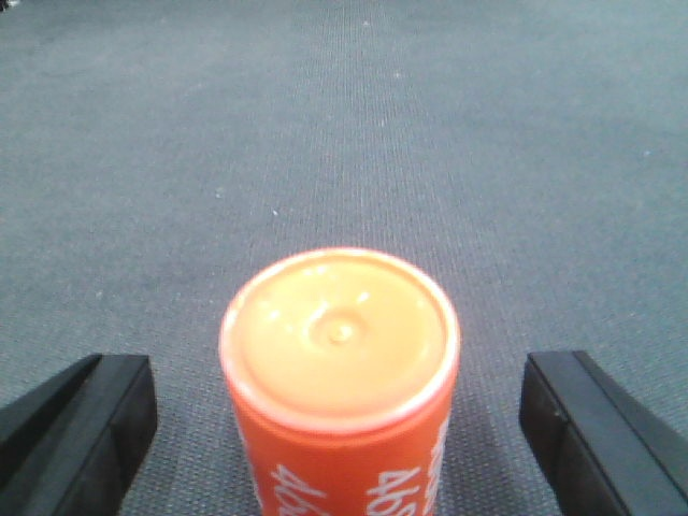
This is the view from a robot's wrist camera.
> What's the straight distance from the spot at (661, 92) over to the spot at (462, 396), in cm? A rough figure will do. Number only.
26
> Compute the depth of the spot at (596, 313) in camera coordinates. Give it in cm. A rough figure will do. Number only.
19
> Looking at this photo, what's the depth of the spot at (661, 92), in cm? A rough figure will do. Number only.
32
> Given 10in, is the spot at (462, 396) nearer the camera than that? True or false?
true
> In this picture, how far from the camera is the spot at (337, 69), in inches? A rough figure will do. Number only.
14
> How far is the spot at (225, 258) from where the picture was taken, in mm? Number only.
217
